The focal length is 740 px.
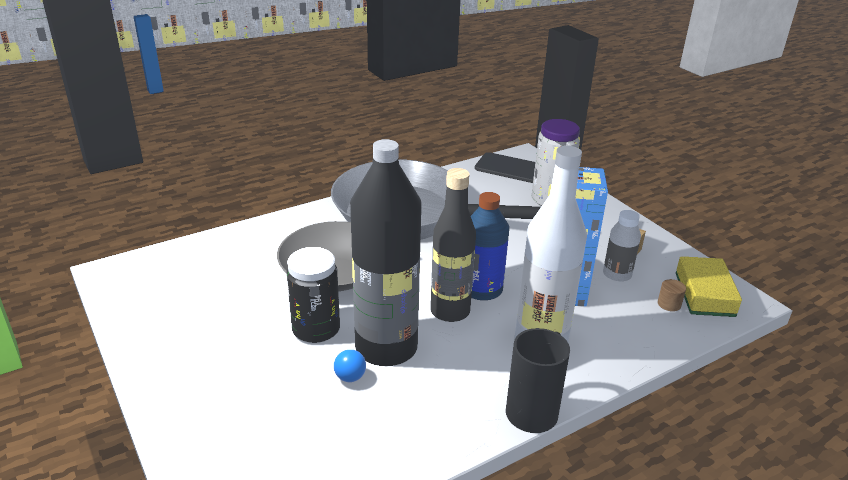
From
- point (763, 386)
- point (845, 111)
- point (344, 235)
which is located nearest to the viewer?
point (344, 235)

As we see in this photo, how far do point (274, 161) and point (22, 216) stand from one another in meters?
0.87

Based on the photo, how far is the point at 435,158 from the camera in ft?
9.39

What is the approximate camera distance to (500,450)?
89.5 cm

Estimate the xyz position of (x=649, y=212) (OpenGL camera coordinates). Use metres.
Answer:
(0.778, 0.095, -2.567)

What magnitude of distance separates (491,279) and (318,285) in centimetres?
27.3

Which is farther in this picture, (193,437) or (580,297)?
(580,297)

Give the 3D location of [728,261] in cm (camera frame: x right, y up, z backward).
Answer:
(95.5, -6.7, -233.2)

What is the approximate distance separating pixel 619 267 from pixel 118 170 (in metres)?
2.13

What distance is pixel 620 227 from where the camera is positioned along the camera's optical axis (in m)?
1.15

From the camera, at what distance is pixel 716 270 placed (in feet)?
3.79

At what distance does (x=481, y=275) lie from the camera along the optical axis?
3.640 ft

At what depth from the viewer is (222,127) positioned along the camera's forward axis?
3042 mm

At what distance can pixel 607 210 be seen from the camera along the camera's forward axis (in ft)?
4.48

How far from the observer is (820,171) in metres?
2.85

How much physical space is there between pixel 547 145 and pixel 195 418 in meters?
0.73

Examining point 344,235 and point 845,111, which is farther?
point 845,111
